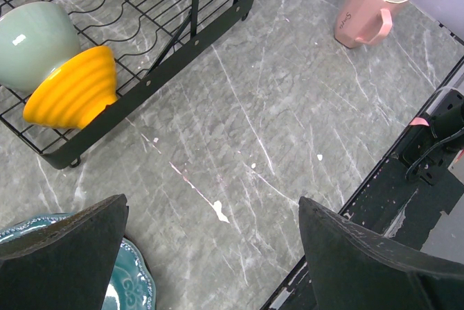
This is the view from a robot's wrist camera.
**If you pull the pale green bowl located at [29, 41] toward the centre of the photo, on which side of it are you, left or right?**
right

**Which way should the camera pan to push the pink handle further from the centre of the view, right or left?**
left

